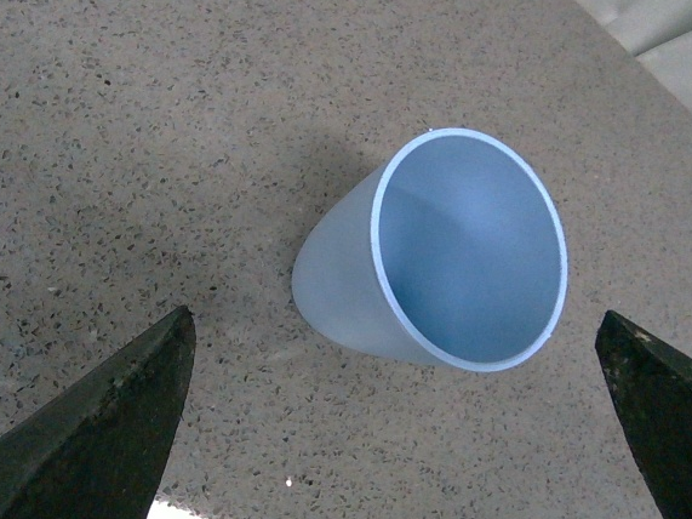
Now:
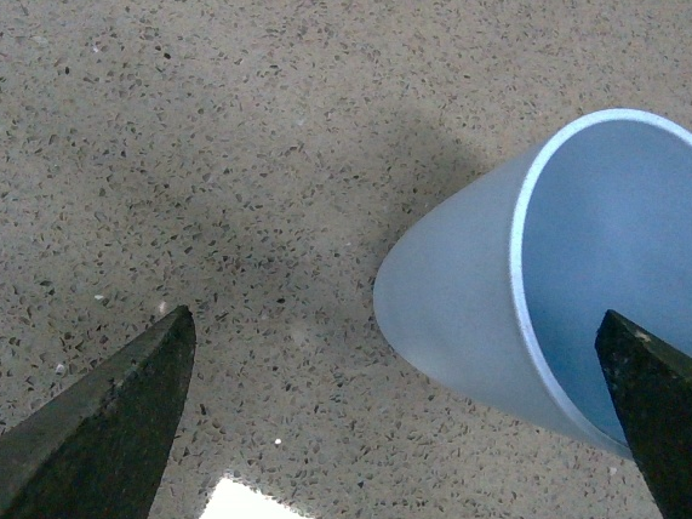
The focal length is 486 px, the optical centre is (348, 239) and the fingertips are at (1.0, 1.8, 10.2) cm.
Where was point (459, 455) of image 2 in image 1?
[369, 412]
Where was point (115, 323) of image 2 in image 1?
[67, 310]
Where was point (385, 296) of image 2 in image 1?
[301, 282]
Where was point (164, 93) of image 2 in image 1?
[105, 115]
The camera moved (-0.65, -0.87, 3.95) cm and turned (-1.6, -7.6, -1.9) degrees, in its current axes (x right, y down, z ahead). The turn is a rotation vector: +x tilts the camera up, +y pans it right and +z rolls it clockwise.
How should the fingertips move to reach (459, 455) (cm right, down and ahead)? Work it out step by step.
Match in image 1: (369, 412)
Lens distortion: small
Without the rotation = (369, 412) rotated by (1.6, 7.6, 1.9) degrees = (428, 401)
Parallax in y = 401 − 455 = -54 px
Pixels from centre = 401 − 239 = 162 px
Depth = (focal length × move down − pixels from centre × move ahead) ÷ parallax = (486 × (-0.87) − 162 × 3.95) ÷ (-54) = (-422.82 − 639.9) ÷ (-54) = -1062.72 ÷ (-54) = 19.7 cm
Right of the camera = (x − centre x) × depth ÷ focal length = (459 − 348) × 19.7 ÷ 486 = 4.5 cm
Down from the camera = (y − centre y) × depth ÷ focal length = (455 − 239) × 19.7 ÷ 486 = 8.8 cm
Offset = (right, down, depth) − fingertips = (4.5, 8.8, 19.7) − (1.0, 1.8, 10.2) = (3.5, 7.0, 9.5) cm
Between the fingers? no
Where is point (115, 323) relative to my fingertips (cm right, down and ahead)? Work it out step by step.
Match in image 1: (67, 310)
Lens distortion: small
Without the rotation = (67, 310) rotated by (1.6, 7.6, 1.9) degrees = (146, 284)
Parallax in y = 284 − 323 = -39 px
Pixels from centre = 284 − 239 = 45 px
Depth = (focal length × move down − pixels from centre × move ahead) ÷ parallax = (486 × (-0.87) − 45 × 3.95) ÷ (-39) = (-422.82 − 177.75) ÷ (-39) = -600.57 ÷ (-39) = 15.4 cm
Right of the camera = (x − centre x) × depth ÷ focal length = (115 − 348) × 15.4 ÷ 486 = -7.4 cm
Down from the camera = (y − centre y) × depth ÷ focal length = (323 − 239) × 15.4 ÷ 486 = 2.7 cm
Offset = (right, down, depth) − fingertips = (-7.4, 2.7, 15.4) − (1.0, 1.8, 10.2) = (-8.4, 0.9, 5.2) cm
Between the fingers? no
